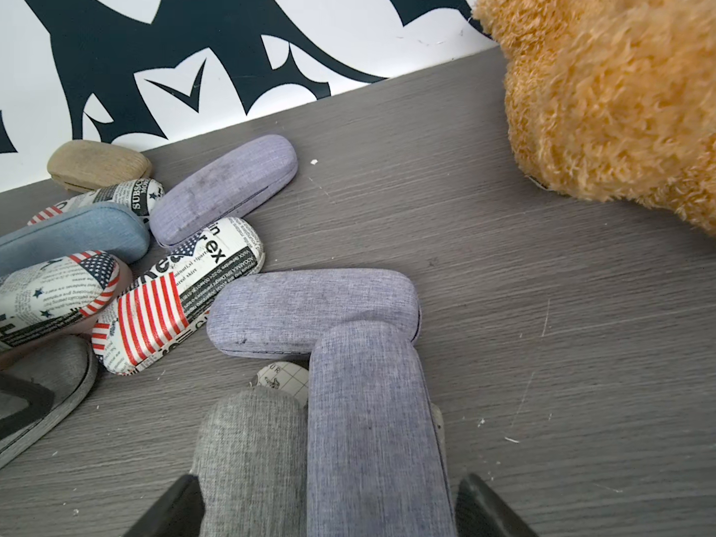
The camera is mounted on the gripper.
Getting the light grey case @ 251,489 to the lilac case @ 370,436 means moving it which way on screen, right or left?
right
Would a 6.7 centimeters advance of the gripper push its fingertips past the spot where they're even with the light grey case @ 251,489?
yes
Does a 2.2 centimeters forward stroke of the gripper carry the fingertips past the lilac case @ 370,436?
no
